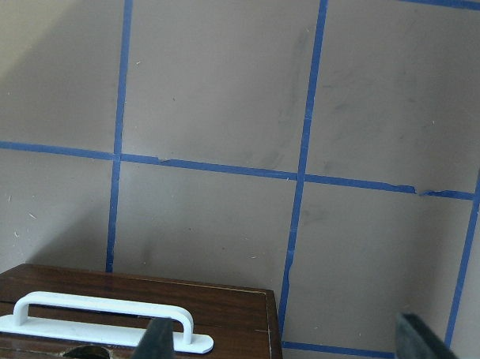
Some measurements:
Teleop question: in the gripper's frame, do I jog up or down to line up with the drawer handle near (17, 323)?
down

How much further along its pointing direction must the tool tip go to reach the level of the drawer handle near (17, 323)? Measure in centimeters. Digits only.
16.6

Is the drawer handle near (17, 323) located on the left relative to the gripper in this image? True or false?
true

